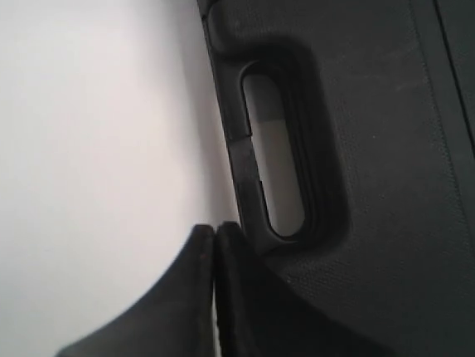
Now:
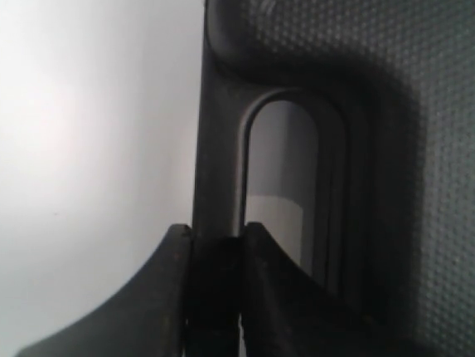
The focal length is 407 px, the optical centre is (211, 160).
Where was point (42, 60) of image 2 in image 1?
out of view
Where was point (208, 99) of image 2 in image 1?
moved
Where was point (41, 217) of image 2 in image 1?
out of view
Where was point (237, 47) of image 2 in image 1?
moved
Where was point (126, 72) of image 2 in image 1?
out of view
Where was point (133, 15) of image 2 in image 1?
out of view
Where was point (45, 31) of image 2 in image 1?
out of view
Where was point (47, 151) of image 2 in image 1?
out of view
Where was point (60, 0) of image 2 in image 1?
out of view
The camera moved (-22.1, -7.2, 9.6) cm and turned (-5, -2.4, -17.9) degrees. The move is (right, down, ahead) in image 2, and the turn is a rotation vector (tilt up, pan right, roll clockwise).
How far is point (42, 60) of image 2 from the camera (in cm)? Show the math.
In image 1: out of view, so can't triangulate
Depth by eye ≈ 16.0 cm
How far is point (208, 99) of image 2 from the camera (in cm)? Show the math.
In image 1: it moved, so can't triangulate
Depth by eye ≈ 10.7 cm
